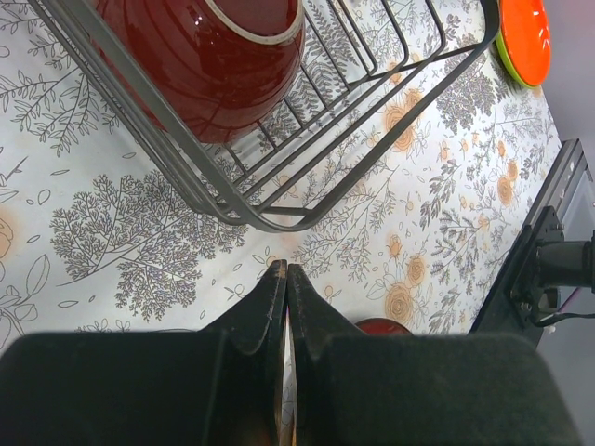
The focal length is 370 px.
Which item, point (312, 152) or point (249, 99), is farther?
point (312, 152)

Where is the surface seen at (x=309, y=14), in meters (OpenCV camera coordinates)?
(0.016, -0.176, 0.301)

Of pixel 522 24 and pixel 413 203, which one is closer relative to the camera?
pixel 413 203

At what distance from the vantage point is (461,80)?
0.436 meters

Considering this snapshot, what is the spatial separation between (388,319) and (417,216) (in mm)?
118

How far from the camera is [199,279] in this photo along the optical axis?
0.758 ft

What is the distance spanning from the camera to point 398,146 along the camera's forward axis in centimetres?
35.6

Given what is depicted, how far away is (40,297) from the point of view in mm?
182

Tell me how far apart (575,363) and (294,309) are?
696 millimetres

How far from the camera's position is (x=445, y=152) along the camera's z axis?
0.403 metres

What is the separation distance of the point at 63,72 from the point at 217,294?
154 millimetres

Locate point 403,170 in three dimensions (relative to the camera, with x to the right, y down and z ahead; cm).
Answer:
(11.2, -5.5, 35.8)

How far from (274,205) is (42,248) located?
0.144 meters

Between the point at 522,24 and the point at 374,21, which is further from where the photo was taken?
the point at 522,24

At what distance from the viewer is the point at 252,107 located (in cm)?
18.2

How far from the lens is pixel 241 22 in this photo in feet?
0.516

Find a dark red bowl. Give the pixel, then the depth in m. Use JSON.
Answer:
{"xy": [209, 65], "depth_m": 0.155}

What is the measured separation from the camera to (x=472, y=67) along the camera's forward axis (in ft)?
1.488
